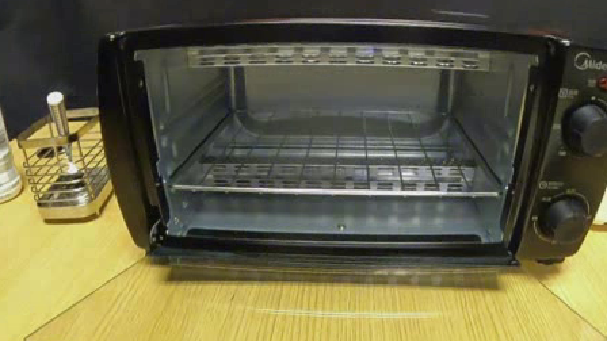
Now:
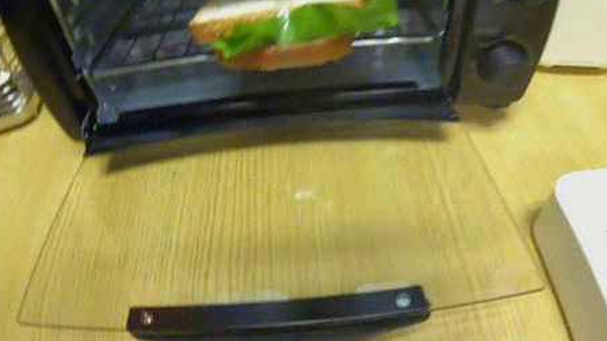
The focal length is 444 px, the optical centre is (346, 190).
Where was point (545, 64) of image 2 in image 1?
[598, 221]
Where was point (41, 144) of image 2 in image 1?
[99, 242]
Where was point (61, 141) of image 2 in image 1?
[122, 243]
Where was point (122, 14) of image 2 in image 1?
[202, 136]
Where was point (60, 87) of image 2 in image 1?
[139, 188]
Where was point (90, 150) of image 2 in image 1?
[150, 258]
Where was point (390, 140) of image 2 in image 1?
[450, 288]
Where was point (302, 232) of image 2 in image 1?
out of view
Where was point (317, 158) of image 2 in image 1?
[377, 300]
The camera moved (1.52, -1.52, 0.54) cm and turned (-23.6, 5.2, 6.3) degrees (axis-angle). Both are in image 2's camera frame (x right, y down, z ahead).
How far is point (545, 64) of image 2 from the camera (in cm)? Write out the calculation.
Same point in image 1: (598, 221)
Lens distortion: too large to triangulate
Depth by eye: about 36.5 cm
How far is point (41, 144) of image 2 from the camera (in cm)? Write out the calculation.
Same point in image 1: (99, 242)
Lens distortion: too large to triangulate
Depth by eye: about 30.5 cm
